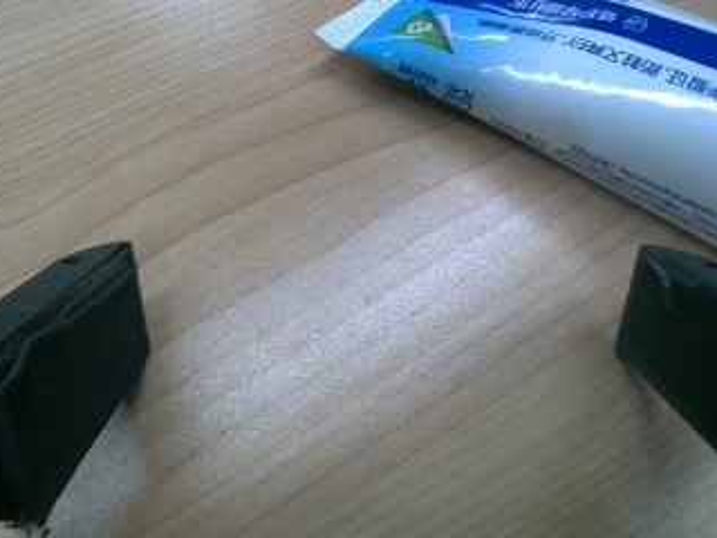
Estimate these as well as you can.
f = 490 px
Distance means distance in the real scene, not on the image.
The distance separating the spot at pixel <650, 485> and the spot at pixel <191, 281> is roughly 97 mm.
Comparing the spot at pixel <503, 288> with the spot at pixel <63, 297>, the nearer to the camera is the spot at pixel <63, 297>.
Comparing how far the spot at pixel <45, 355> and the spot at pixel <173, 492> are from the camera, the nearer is the spot at pixel <45, 355>.
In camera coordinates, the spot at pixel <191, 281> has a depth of 102 mm.
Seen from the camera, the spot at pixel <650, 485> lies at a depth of 90 mm.
